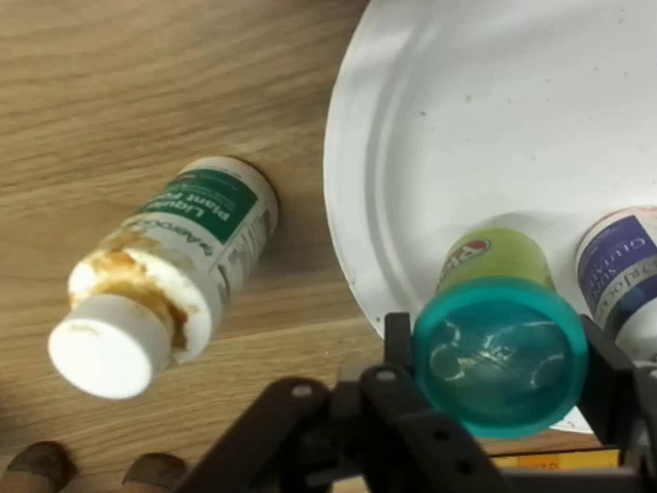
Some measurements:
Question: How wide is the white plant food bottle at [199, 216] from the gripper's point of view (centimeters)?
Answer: about 4.1 centimeters

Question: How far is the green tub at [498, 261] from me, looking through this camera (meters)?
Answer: about 0.160 meters

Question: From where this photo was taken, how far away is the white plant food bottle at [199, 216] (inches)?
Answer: about 6.6 inches

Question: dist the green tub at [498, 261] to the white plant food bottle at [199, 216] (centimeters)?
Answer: about 9.2 centimeters

